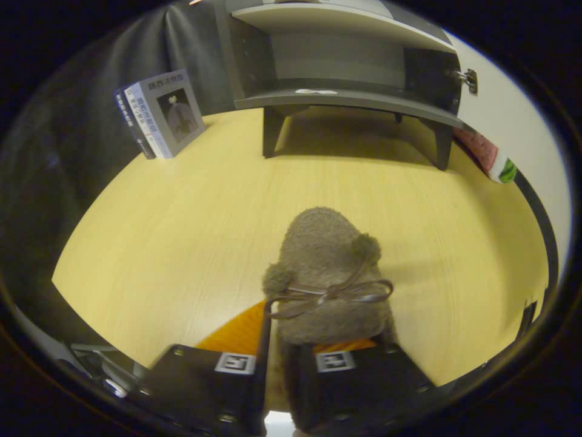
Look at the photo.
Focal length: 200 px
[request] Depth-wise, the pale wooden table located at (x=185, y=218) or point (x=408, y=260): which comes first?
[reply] point (x=408, y=260)
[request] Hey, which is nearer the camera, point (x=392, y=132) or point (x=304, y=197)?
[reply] point (x=304, y=197)
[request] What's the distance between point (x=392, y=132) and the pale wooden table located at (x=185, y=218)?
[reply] approx. 19.0 in
